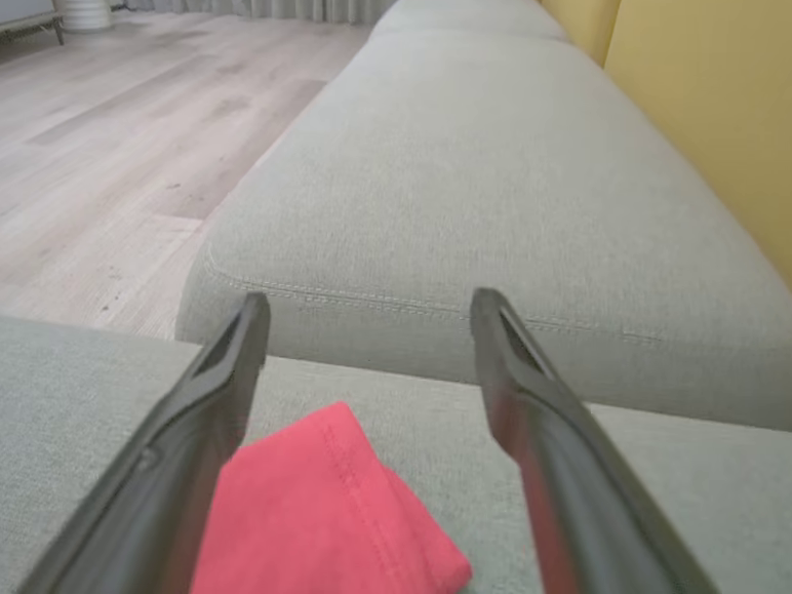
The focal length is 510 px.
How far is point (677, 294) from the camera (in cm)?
40.0
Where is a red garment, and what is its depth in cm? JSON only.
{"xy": [322, 525], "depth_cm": 18.6}
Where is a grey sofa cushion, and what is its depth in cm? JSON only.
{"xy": [472, 169], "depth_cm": 53.4}
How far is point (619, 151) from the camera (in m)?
0.610
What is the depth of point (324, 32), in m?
2.973
